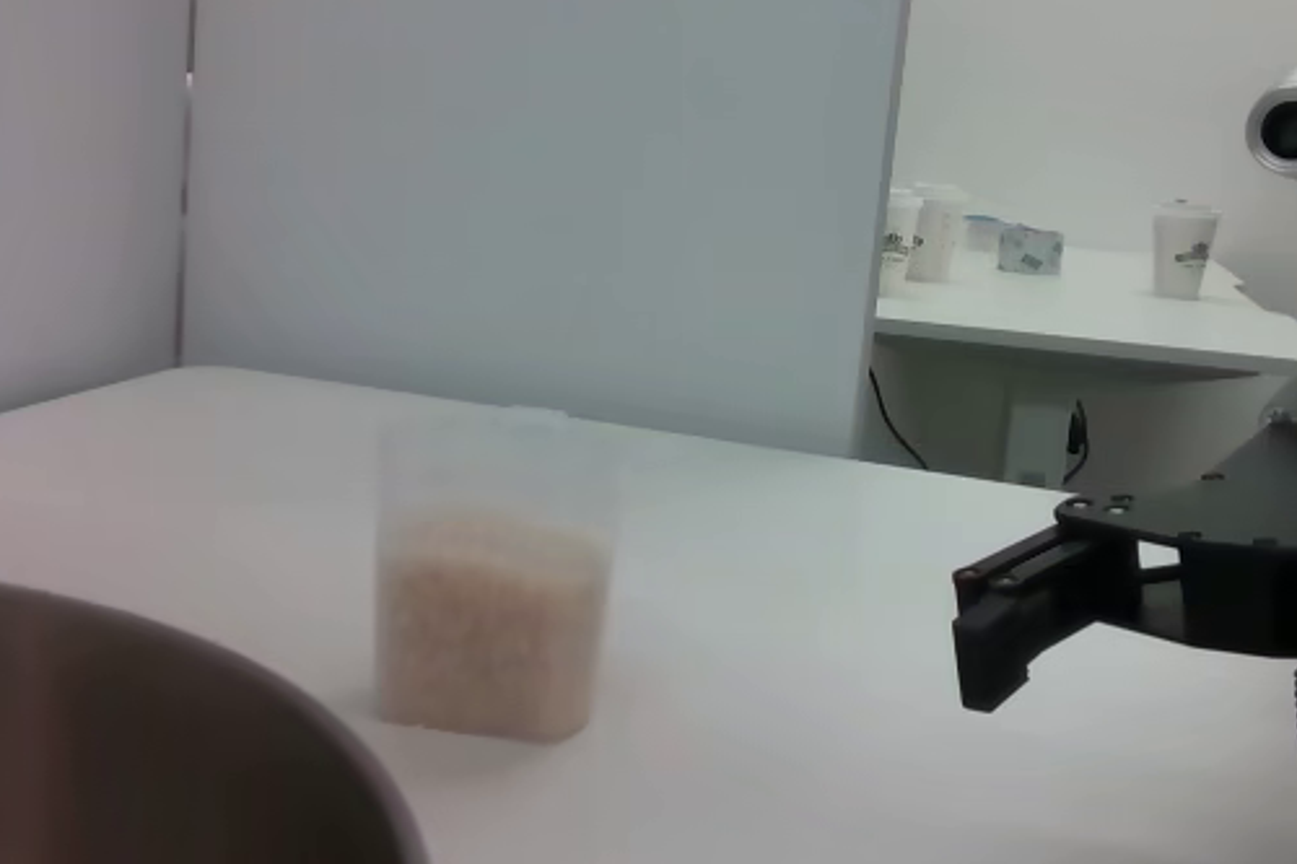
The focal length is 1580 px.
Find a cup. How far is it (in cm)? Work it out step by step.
Pixel: (496, 496)
Opposite edges: (376, 570), (607, 577)
Size in pixels = sqrt((607 - 376)^2 + (577 - 570)^2) = 231 px
Physical size ≈ 6.1 cm
Distance = focal length * physical size / size in pixels = 1580 * 6.1 / 231 = 41.7 cm
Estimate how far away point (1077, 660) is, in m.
0.526
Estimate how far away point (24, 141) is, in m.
0.744
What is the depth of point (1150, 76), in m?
2.437
